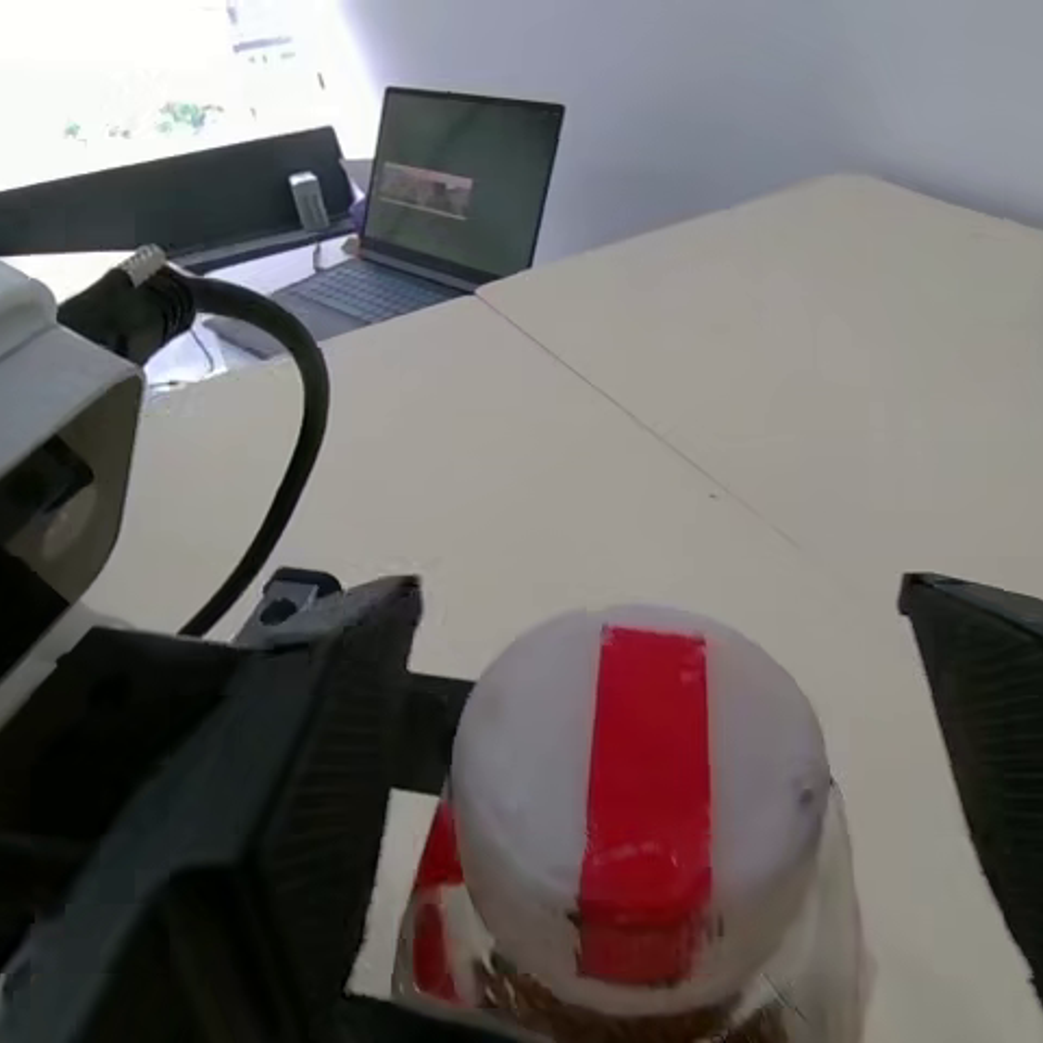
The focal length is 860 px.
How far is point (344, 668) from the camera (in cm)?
7.5
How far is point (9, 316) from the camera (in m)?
0.091
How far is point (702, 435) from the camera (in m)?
0.481
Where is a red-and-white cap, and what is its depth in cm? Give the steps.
Position in the image: (644, 796)
Edge pixels: (453, 774), (816, 845)
Size in the image = √((816 - 453)² + (845 - 774)²) = 370 px
Physical size ≈ 3.6 cm
Distance from the camera = focal length × physical size / size in the image = 860 × 3.6 / 370 = 8.4 cm
